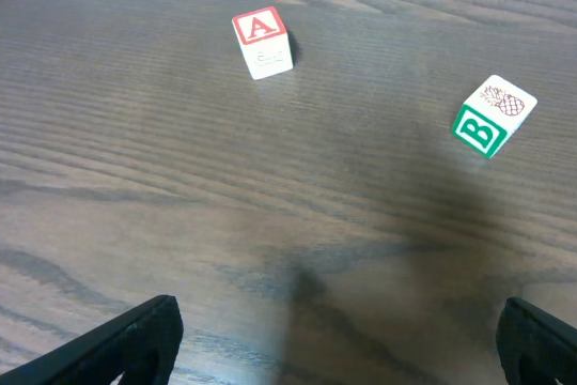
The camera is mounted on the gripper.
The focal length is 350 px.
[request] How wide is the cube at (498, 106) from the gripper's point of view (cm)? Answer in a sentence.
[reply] The breadth of the cube at (498, 106) is about 3.1 cm.
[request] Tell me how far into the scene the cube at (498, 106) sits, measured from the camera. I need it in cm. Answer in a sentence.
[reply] The cube at (498, 106) appears at a camera distance of 19.2 cm.
